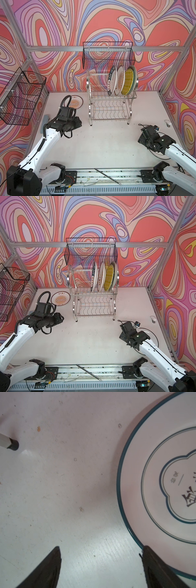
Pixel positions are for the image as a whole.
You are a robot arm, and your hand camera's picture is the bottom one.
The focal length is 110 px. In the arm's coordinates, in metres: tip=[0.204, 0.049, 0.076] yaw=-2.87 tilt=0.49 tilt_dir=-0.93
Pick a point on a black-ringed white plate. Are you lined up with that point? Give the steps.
Black-ringed white plate: pixel (195, 487)
Where the gripper would land: (107, 526)
Offset right in the picture ≈ 0.109 m
Offset up in the picture ≈ 0.053 m
Picture right, in the arm's axes = (cos(yaw), sin(yaw)) = (cos(-2.87), sin(-2.87)) = (-0.963, -0.268)
Picture up, in the arm's axes = (-sin(yaw), cos(yaw)) = (0.268, -0.963)
Move = offset right × picture right + offset up × picture up = 0.109 × (-0.963, -0.268) + 0.053 × (0.268, -0.963) = (-0.091, -0.080) m
New position = tip + move = (0.204, 0.049) + (-0.091, -0.080) = (0.113, -0.031) m
Length of the move = √((-0.091)² + (-0.080)²) = 0.121 m
Lined up (within 0.02 m)? 0.121 ≥ 0.02, so no
